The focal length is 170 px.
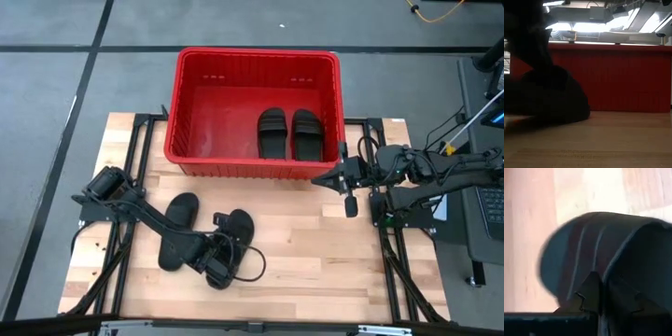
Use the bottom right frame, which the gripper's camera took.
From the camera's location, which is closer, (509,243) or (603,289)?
(603,289)

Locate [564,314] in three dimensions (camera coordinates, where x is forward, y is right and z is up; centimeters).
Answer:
(3.6, -0.5, -1.4)

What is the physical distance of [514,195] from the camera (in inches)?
11.26

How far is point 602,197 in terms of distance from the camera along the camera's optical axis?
185 millimetres

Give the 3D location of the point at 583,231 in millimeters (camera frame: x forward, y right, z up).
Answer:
(147, -4, 18)

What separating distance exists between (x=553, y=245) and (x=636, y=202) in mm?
95

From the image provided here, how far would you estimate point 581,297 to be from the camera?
7.1cm

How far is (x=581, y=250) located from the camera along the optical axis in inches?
5.62

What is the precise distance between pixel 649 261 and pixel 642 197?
62mm

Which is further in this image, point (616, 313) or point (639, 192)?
point (639, 192)

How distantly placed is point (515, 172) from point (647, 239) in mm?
261

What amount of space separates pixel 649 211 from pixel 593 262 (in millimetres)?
80

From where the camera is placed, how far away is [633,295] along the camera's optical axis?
7.4 centimetres

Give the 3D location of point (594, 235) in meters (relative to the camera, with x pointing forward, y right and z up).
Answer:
(0.128, 0.005, 0.012)

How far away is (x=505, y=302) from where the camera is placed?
252 mm

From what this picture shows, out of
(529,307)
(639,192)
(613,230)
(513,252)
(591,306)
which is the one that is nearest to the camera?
(591,306)

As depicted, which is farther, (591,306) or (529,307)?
(529,307)

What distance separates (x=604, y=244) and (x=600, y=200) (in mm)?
92

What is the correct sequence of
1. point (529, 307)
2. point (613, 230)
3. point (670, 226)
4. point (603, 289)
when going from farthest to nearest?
1. point (529, 307)
2. point (670, 226)
3. point (613, 230)
4. point (603, 289)

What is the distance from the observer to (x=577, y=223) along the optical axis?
161 mm

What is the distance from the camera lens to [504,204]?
297 millimetres

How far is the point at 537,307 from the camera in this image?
8.57 inches
